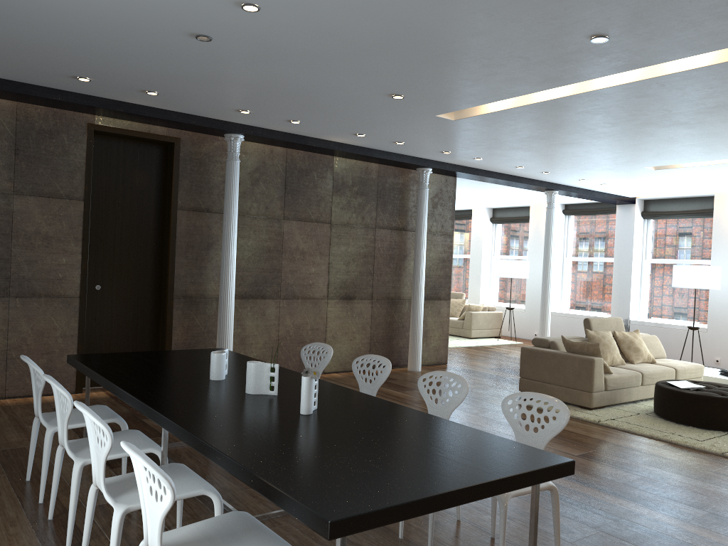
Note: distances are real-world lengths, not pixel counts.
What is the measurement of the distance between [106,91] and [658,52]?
186 inches

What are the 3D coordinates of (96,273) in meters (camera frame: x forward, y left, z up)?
(6.84, 2.91, 0.00)

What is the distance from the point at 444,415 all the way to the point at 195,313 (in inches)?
167

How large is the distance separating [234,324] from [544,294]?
18.5ft

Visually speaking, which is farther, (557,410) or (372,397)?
(557,410)

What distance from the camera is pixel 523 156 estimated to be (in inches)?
323

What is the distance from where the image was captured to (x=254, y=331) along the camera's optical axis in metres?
7.76

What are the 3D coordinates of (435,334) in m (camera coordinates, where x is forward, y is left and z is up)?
(9.60, -1.09, -0.94)

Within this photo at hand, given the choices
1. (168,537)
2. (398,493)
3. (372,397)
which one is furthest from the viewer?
(372,397)

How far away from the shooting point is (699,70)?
4.55 m

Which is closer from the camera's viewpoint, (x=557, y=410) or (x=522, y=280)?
(x=557, y=410)

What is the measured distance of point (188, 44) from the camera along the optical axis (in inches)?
178

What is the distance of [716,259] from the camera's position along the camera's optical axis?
10.8 metres

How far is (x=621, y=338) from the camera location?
26.7 feet

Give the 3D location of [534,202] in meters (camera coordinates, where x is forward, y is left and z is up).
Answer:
(13.50, -3.65, 1.52)

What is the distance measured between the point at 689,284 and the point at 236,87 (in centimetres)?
787

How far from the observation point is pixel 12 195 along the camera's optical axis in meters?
6.13

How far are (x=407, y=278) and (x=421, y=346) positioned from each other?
3.32 ft

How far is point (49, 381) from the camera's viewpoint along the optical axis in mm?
3154

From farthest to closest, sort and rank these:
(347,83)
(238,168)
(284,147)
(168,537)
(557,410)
1. (284,147)
2. (238,168)
3. (557,410)
4. (347,83)
5. (168,537)

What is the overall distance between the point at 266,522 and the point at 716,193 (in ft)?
33.6

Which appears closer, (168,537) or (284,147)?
(168,537)

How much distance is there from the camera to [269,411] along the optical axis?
10.3ft
